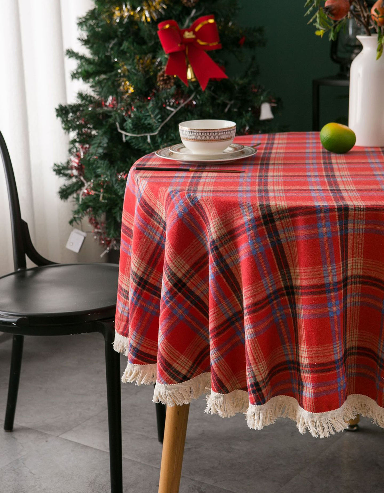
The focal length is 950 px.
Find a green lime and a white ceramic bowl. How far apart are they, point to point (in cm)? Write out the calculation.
Green lime: pixel (337, 138), depth ~ 205.7 cm
White ceramic bowl: pixel (207, 135), depth ~ 197.6 cm
Difference across the image ~ 28.4 cm
Depth difference = 205.7 - 197.6 = 8.1 cm
Straight-line distance = sqrt(difference across the image**2 + depth difference**2) = sqrt(28.4**2 + 8.1**2) = 29.5 cm
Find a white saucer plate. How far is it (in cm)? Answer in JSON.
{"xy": [206, 157], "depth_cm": 198.0}
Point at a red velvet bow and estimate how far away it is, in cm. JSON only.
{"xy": [192, 49], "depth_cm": 254.1}
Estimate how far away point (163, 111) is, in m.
2.659
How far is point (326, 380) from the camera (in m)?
1.698
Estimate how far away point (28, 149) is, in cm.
295.3
